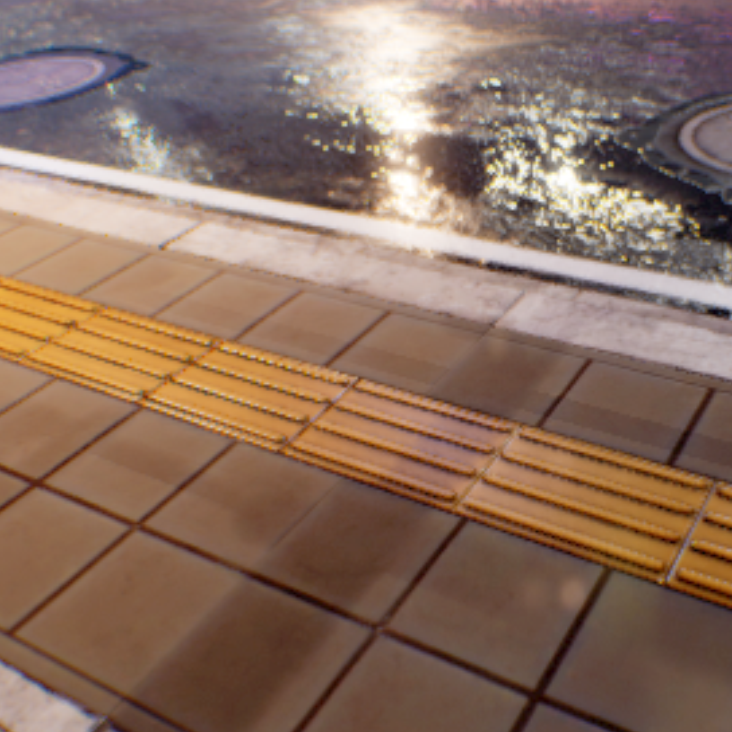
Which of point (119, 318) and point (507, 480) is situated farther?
point (119, 318)

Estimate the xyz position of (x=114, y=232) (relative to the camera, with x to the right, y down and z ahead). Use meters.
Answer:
(-0.90, -0.49, 3.48)

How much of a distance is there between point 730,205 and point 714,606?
2.30 metres

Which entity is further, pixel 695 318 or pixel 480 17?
pixel 480 17

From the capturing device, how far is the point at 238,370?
2.53 m

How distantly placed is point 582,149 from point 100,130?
276 cm

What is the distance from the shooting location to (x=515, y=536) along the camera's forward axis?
1815 mm

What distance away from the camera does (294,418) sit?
2.29m

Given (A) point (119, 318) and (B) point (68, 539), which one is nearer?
(B) point (68, 539)

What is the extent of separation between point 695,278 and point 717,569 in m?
1.59

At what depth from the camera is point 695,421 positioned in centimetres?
201

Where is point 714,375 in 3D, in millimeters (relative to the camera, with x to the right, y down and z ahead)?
(923, 24, 2144)

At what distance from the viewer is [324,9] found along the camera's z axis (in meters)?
7.20

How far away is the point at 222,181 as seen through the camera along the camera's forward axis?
4.36 metres

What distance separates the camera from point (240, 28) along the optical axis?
696 cm

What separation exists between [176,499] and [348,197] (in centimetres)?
218

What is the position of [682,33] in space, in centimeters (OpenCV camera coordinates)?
(211, -221, 550)

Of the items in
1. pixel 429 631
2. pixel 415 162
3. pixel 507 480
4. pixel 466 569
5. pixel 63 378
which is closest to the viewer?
pixel 429 631

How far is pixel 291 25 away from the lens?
6860 millimetres

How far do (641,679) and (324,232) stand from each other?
8.52 ft

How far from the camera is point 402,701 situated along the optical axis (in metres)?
1.54

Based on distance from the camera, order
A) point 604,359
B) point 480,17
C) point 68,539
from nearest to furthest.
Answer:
point 68,539 → point 604,359 → point 480,17

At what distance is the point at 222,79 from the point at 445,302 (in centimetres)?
374
